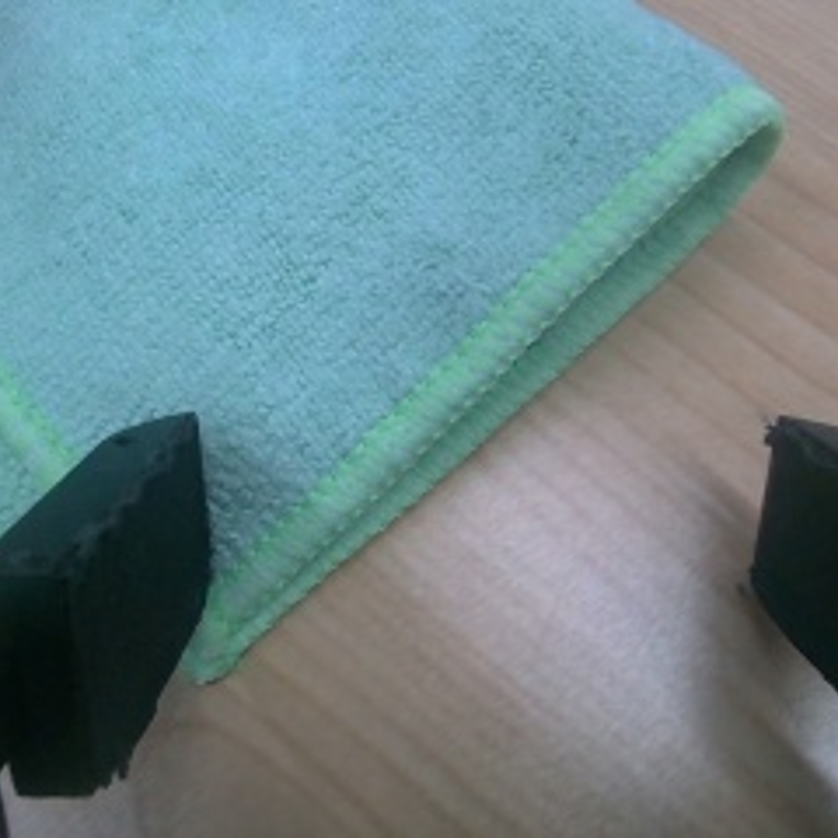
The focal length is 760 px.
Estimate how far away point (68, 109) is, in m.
0.12
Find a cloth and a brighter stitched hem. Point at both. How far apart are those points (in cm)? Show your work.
Cloth: pixel (291, 218), depth ~ 10.2 cm
Brighter stitched hem: pixel (483, 382), depth ~ 9.2 cm
Difference across the image ~ 3.4 cm
Depth difference = 10.2 - 9.2 = 1.0 cm
Total distance = sqrt(difference across the image**2 + depth difference**2) = sqrt(3.4**2 + 1.0**2) = 3.5 cm
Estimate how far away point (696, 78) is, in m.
0.09
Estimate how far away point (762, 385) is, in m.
0.12
